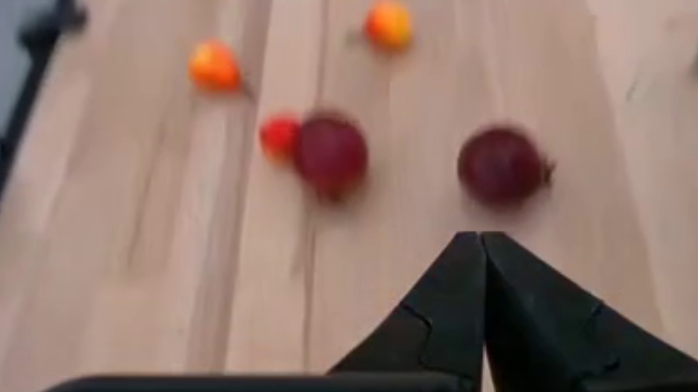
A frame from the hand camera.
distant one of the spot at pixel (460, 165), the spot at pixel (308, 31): The spot at pixel (308, 31).
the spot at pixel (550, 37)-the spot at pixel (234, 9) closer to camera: The spot at pixel (550, 37).
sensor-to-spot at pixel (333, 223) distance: 36.1cm.
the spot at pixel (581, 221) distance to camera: 32.0cm.
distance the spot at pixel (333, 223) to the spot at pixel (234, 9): 21.4cm.
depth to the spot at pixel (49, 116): 46.5cm.
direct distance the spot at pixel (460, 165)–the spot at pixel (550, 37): 13.4cm.
